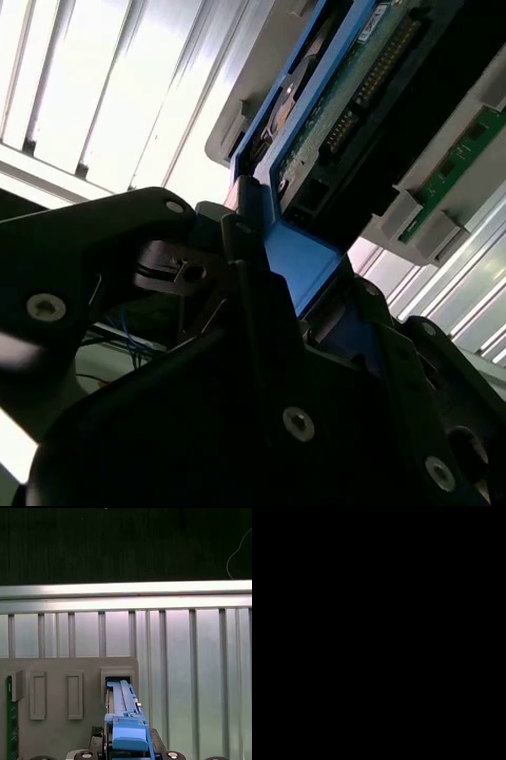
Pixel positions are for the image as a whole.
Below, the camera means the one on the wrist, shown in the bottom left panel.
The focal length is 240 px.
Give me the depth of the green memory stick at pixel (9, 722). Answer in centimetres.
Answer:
about 27.8cm
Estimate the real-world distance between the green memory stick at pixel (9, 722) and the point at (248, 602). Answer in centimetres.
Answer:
about 33.9cm
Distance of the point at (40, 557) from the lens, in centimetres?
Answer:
about 111.7cm
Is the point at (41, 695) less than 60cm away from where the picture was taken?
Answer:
yes
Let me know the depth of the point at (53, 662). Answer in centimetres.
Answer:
about 30.1cm
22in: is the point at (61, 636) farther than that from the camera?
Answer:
no
